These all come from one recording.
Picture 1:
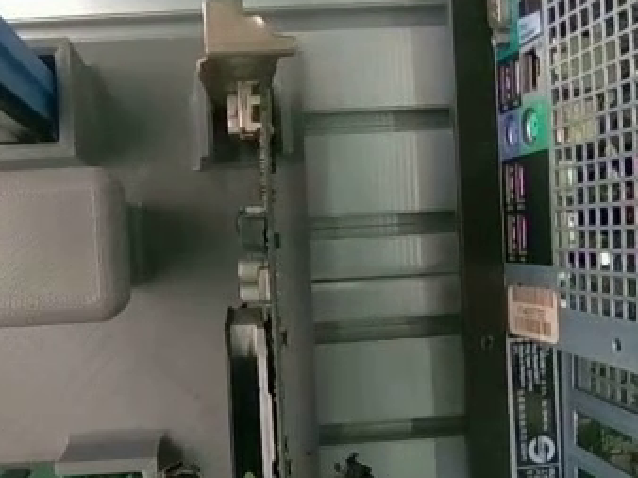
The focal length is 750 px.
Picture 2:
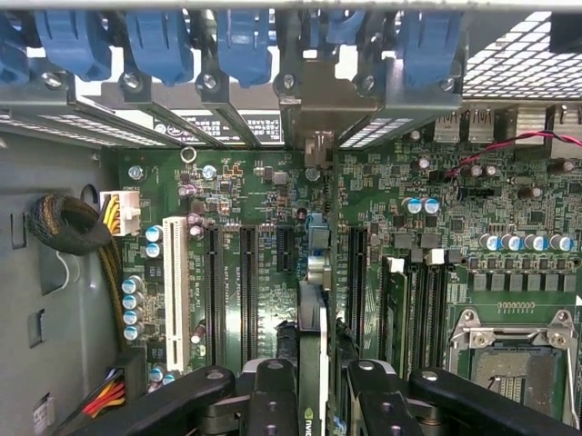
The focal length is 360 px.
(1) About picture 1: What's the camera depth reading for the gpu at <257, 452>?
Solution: The camera is 20.2 cm from the gpu at <257, 452>.
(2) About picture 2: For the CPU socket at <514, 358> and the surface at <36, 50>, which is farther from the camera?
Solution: That's the CPU socket at <514, 358>.
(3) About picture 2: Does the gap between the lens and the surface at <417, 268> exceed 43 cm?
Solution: no
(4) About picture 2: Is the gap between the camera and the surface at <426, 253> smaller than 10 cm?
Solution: no
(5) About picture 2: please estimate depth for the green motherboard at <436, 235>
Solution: Estimated at 20.1 cm.
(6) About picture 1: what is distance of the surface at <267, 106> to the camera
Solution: 21.0 cm.
